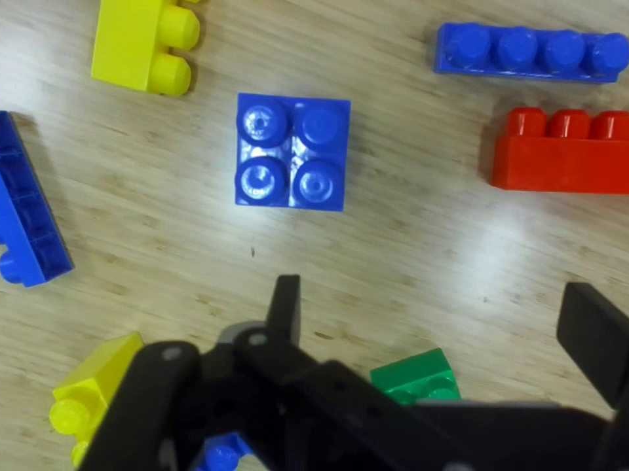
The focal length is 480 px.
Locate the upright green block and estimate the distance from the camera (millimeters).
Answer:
(415, 371), 378 millimeters

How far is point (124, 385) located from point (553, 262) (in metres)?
0.366

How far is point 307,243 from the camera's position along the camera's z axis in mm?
386

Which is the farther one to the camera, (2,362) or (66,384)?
(2,362)

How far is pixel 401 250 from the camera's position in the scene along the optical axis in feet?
1.260

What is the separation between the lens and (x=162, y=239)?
391 millimetres

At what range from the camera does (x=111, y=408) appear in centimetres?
9.3

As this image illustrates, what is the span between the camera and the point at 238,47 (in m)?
0.354

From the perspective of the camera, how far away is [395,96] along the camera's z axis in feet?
1.170

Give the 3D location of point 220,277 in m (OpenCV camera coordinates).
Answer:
(-0.076, 0.034, 0.396)

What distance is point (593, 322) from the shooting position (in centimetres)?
13.5

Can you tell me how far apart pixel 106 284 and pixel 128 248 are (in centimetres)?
3.7

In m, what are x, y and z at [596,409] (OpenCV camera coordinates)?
(0.251, 0.155, 0.412)

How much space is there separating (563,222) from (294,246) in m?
0.217

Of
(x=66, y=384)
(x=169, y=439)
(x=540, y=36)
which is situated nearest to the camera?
(x=169, y=439)

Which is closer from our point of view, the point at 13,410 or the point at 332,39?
the point at 332,39

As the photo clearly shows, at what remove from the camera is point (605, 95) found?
34.9 cm

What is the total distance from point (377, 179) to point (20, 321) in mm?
313
